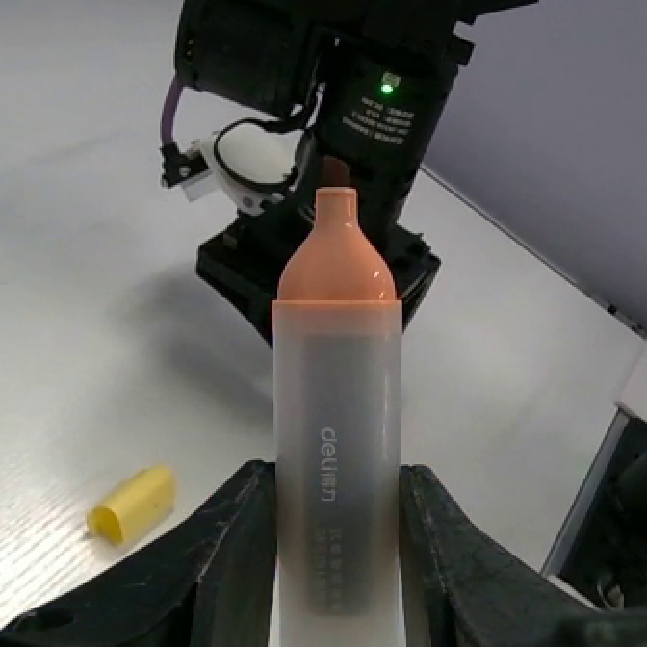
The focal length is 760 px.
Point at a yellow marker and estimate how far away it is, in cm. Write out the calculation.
Position in the image: (137, 505)
Opposite edges: (102, 536), (171, 475)
Apparent span = sqrt((171 - 102)^2 + (536 - 475)^2) = 92 px
True span ≈ 4.3 cm
Depth = focal length * true span / apparent span = 760 * 4.3 / 92 = 35.5 cm
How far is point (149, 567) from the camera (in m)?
0.092
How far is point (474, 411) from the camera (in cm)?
53.7
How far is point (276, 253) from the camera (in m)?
0.395
